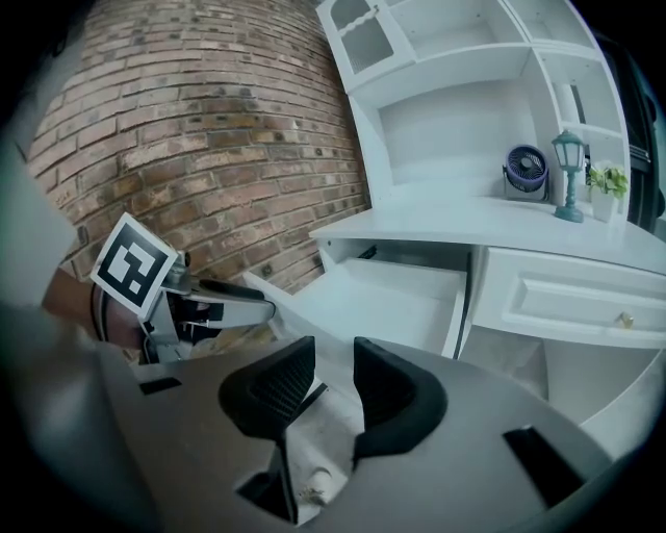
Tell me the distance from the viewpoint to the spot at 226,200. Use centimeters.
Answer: 36.5 cm
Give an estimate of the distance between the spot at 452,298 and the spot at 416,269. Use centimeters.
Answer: 10.4 cm
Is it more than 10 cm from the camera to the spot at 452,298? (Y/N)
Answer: Y
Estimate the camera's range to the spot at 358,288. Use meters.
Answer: 0.446 m
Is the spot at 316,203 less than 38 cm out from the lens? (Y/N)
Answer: N
